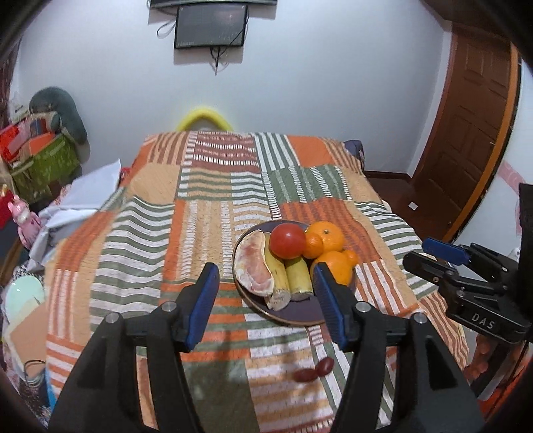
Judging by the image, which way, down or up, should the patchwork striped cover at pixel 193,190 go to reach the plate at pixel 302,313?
down
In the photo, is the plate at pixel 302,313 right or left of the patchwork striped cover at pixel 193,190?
right
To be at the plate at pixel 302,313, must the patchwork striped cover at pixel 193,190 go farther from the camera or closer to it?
closer
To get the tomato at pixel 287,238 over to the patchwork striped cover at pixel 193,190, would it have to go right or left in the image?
left
